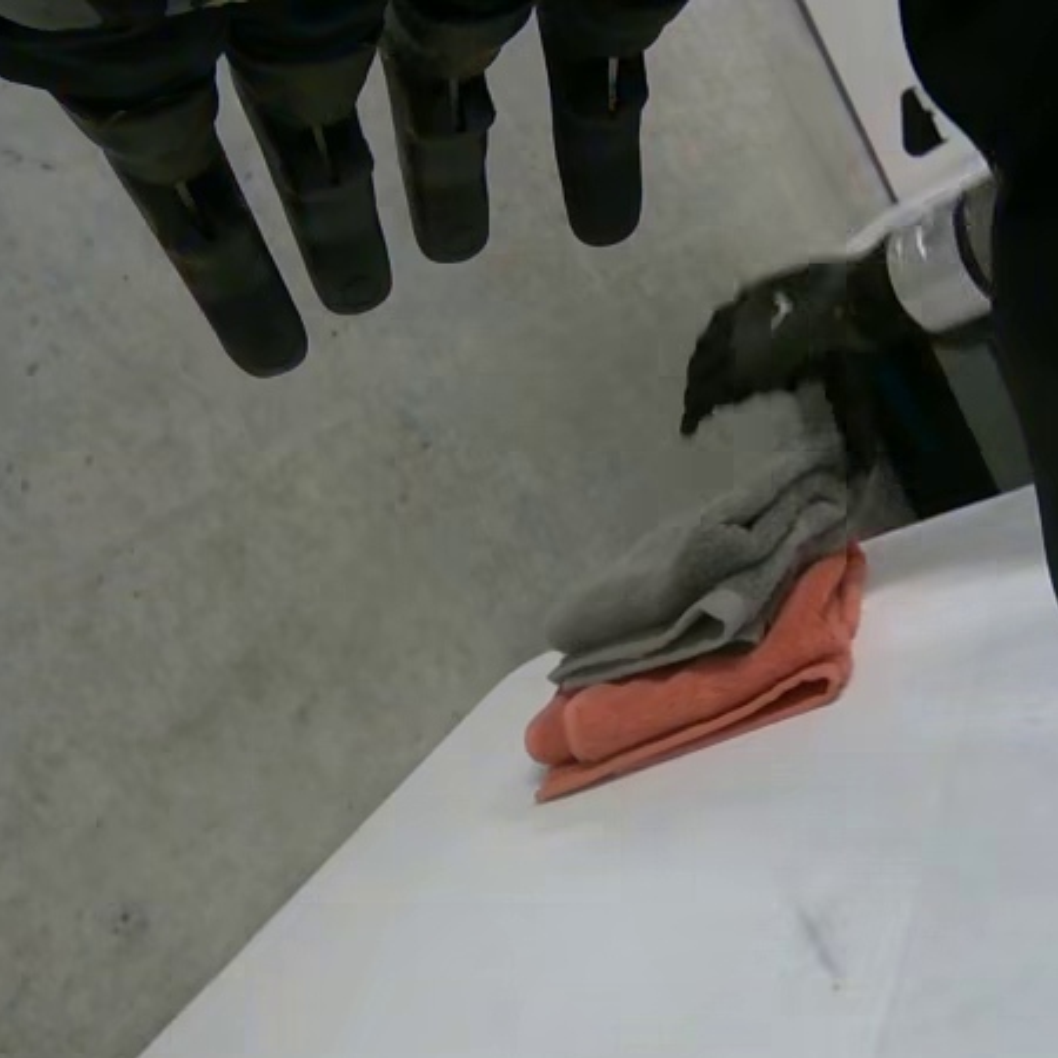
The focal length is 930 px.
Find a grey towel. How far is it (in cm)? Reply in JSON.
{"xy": [701, 586], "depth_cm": 56.8}
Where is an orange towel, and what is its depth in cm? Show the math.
Location: (598, 734)
Endpoints: (547, 772), (860, 613)
Size in the image = sqrt((860 - 547)**2 + (772 - 613)**2) = 351 px
Actual size ~ 23.2 cm
Depth = focal length * actual size / size in the image = 930 * 23.2 / 351 = 61.5 cm
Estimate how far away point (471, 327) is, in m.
1.087
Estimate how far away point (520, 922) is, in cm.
49.4
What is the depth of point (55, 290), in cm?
72.4
